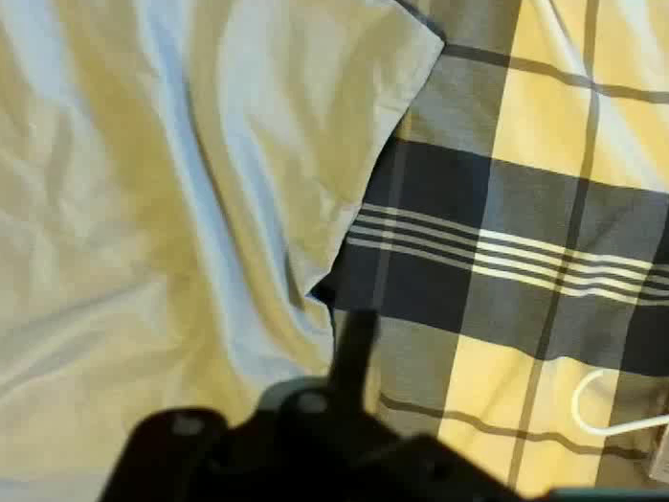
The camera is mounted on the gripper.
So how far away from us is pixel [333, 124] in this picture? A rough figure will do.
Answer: The camera is 60 centimeters from pixel [333, 124].
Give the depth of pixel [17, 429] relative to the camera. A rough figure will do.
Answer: Roughly 78 centimeters from the viewpoint.
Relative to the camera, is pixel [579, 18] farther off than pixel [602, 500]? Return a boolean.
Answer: true
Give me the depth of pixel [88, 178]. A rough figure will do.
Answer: About 68 centimeters.
